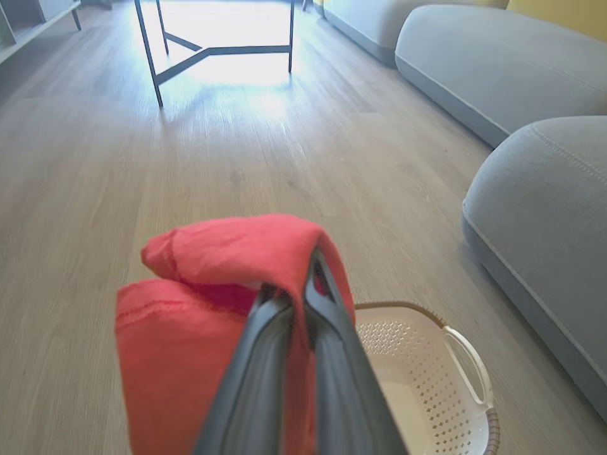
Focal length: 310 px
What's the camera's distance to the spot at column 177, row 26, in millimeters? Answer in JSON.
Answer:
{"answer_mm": 1960}
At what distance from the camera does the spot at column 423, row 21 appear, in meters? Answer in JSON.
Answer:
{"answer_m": 1.334}
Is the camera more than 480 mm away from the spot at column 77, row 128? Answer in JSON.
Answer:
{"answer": true}
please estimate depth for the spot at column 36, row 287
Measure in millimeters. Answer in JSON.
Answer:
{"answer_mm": 655}
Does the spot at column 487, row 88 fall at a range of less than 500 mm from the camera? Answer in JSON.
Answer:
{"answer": false}
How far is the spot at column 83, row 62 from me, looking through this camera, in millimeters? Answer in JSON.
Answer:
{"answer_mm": 1562}
